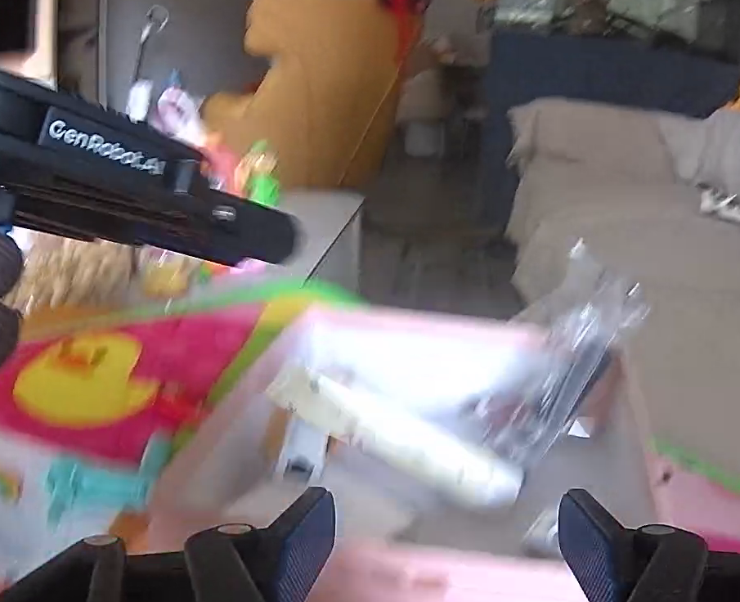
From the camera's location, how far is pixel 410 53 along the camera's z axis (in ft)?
6.831

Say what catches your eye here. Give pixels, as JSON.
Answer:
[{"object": "crinkly clear bag", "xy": [567, 370]}]

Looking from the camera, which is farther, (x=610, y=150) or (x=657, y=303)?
(x=610, y=150)

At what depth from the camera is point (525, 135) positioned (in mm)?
1945

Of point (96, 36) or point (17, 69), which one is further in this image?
point (96, 36)

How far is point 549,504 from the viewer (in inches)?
11.97

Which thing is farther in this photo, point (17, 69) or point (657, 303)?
point (17, 69)

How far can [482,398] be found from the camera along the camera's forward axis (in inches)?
14.81

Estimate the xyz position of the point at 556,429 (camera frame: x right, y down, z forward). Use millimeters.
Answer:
(101, 70, 316)

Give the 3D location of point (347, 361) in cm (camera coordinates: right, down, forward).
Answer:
(-1.5, 3.8, 38.8)

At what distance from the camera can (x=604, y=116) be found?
6.273ft

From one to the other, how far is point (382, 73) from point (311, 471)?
6.422ft

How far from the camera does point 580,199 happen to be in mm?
1366

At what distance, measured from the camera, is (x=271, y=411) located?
330 millimetres

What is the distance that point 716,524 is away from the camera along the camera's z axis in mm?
298

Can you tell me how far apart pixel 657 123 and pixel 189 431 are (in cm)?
196.8

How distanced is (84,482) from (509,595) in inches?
9.16

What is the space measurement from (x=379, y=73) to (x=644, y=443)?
1977 mm
